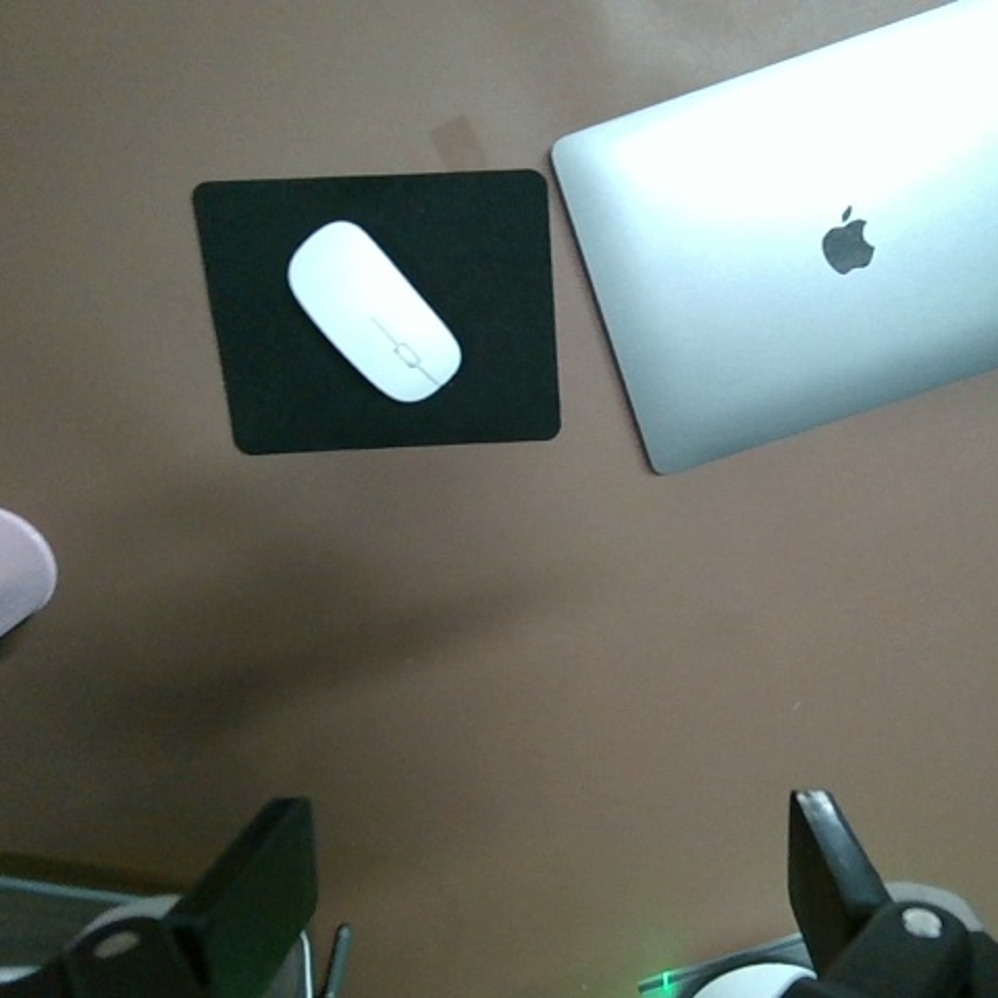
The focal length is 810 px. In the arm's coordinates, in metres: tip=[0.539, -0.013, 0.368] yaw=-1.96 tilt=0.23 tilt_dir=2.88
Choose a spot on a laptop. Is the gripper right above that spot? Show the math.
Laptop: at (843, 229)
Going straight down, the gripper lands at: (572, 424)
Offset right in the picture: about 0.166 m
Offset up in the picture: about 0.115 m
Picture right, in the arm's axes = (cos(yaw), sin(yaw)) = (cos(-1.96), sin(-1.96)) = (-0.379, -0.925)
Picture up, in the arm's axes = (-sin(yaw), cos(yaw)) = (0.925, -0.379)
Move = offset right * picture right + offset up * picture up = 0.166 * (-0.379, -0.925) + 0.115 * (0.925, -0.379) = (0.043, -0.197) m
Goal = tip + move = (0.539, -0.013) + (0.043, -0.197) = (0.582, -0.210) m
Distance to move = sqrt(0.043^2 + (-0.197)^2) = 0.202 m
Lined up (within 0.02 m)? 0.202 >= 0.02, so no
